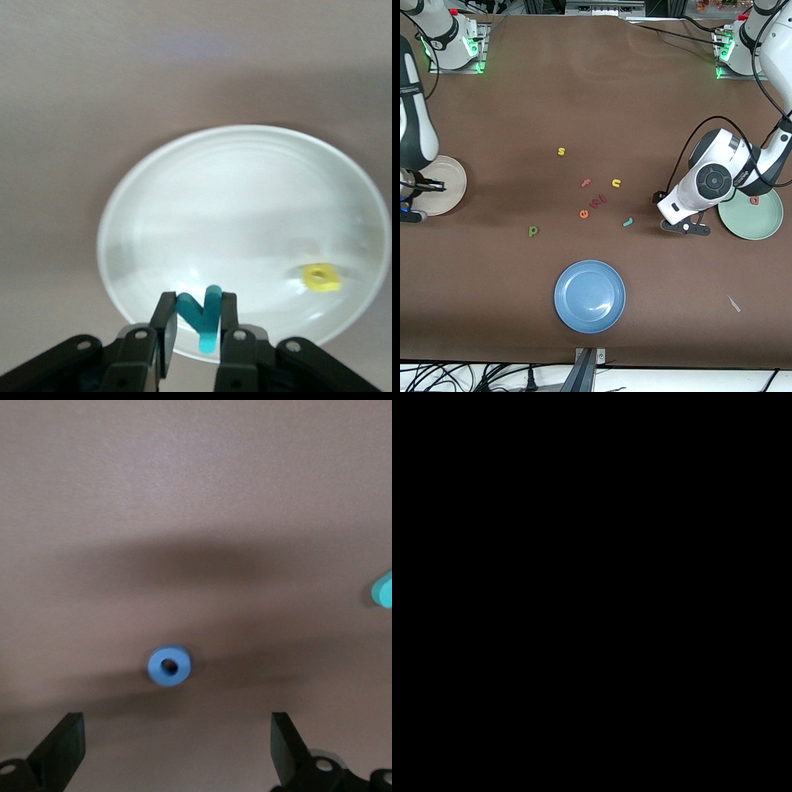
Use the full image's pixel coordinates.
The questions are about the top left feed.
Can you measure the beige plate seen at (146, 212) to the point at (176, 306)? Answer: 3.2 inches.
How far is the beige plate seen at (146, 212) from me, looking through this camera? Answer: 8.7 inches.
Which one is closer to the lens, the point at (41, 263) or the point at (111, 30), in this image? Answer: The point at (111, 30).
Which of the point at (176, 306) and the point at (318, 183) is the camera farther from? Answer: The point at (318, 183).
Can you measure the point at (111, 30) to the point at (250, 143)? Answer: 4.1 inches.
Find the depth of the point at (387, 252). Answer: 8.1 inches.
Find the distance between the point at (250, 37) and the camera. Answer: 7.1 inches.
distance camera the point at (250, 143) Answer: 7.6 inches.
